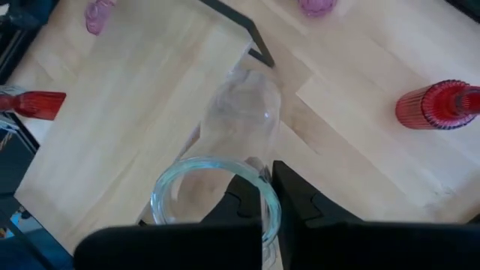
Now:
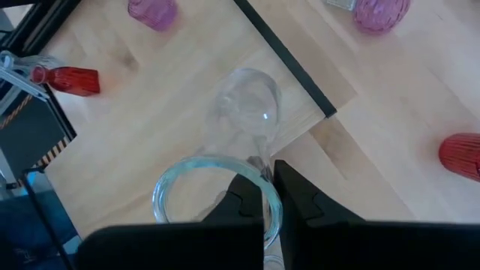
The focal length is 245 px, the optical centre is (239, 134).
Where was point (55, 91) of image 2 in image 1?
[24, 120]
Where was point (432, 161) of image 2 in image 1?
[391, 121]
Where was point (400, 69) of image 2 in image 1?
[347, 43]
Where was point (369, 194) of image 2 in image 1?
[341, 164]
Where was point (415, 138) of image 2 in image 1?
[373, 103]
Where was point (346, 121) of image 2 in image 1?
[308, 99]
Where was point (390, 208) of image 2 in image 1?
[363, 173]
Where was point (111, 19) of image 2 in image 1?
[73, 42]
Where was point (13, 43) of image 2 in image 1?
out of view
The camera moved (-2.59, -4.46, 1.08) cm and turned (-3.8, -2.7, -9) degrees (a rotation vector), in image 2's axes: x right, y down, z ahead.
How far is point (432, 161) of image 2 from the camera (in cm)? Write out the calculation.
Same point in image 1: (391, 121)
Lens distortion: small
With the camera's turn undone = (391, 121) rotated by (3.8, 2.7, 9) degrees = (409, 130)
Shift in y = 130 - 161 = -31 px
Pixels from centre = 130 - 134 = -4 px
Depth = (focal length × move down - pixels from centre × move ahead) / shift = (245 × (-4.46) - (-4) × 1.08) / (-31) = (-1092.7 - (-4.32)) / (-31) = -1088.38 / (-31) = 35.1 cm
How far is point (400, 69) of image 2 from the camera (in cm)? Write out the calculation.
Same point in image 1: (347, 43)
Lens distortion: small
With the camera's turn undone = (347, 43) rotated by (3.8, 2.7, 9) degrees = (379, 42)
Shift in y = 42 - 69 = -27 px
Pixels from centre = 42 - 134 = -92 px
Depth = (focal length × move down - pixels from centre × move ahead) / shift = (245 × (-4.46) - (-92) × 1.08) / (-27) = (-1092.7 - (-99.36)) / (-27) = -993.34 / (-27) = 36.8 cm
